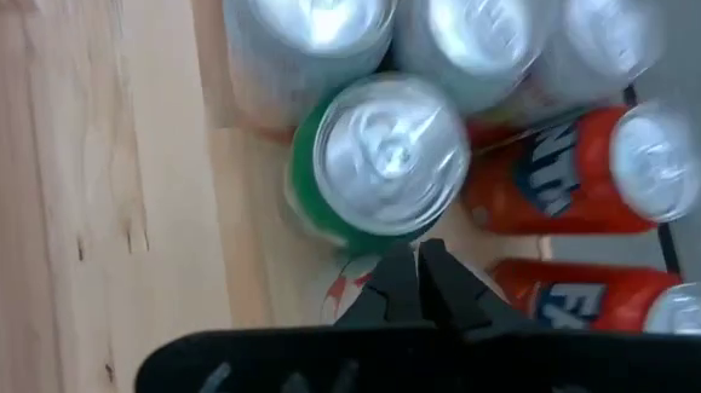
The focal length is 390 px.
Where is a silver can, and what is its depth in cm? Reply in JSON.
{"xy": [466, 41], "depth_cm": 15.3}
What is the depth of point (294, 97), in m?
0.16
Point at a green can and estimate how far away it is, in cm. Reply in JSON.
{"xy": [380, 154], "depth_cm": 13.3}
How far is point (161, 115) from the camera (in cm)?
26.1
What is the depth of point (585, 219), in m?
0.19
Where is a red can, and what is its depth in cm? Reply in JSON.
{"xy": [576, 296], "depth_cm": 19.5}
